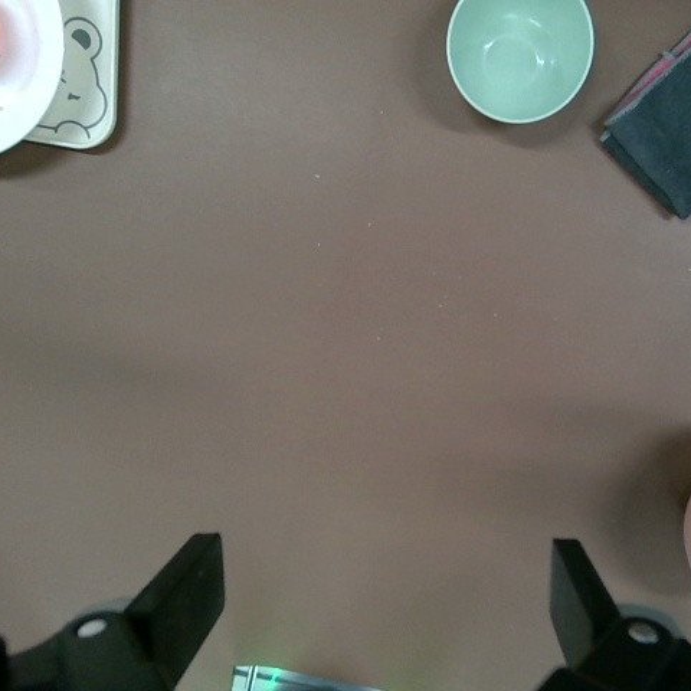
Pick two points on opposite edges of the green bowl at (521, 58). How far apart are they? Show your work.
Real size ~ 12.5 cm
Edges: (448, 62), (590, 62)
Apparent size = 590 - 448 = 142 px
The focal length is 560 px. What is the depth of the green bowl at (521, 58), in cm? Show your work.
Depth = focal length * real size / apparent size = 560 * 12.5 / 142 = 49.3 cm
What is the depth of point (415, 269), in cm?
54.8
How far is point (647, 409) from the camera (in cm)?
58.2
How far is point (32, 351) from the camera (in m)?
0.557
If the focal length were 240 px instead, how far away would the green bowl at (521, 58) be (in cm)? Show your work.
Depth = focal length * real size / apparent size = 240 * 12.5 / 142 = 21.1 cm
